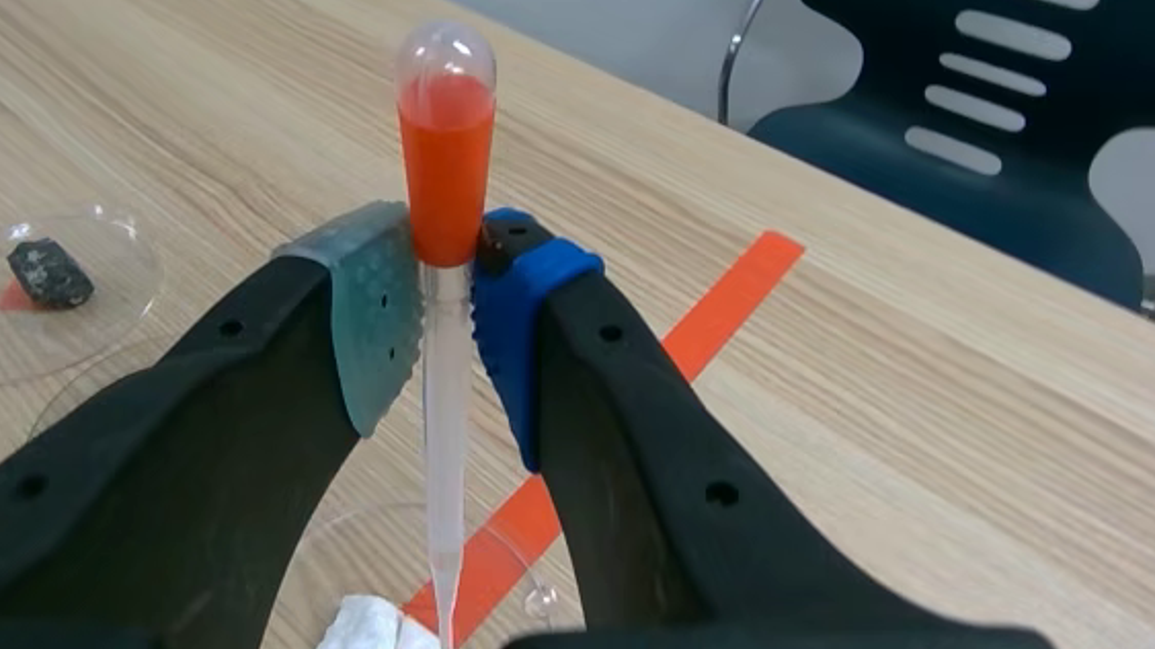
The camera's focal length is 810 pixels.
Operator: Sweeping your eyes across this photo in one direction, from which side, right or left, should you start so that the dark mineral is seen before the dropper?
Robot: left
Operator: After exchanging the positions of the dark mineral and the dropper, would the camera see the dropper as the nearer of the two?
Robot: no
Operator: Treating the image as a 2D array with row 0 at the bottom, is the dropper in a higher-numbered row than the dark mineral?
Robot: yes
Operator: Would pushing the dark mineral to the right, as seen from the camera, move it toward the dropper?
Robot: yes
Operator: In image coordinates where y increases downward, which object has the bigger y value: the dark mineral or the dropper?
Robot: the dark mineral
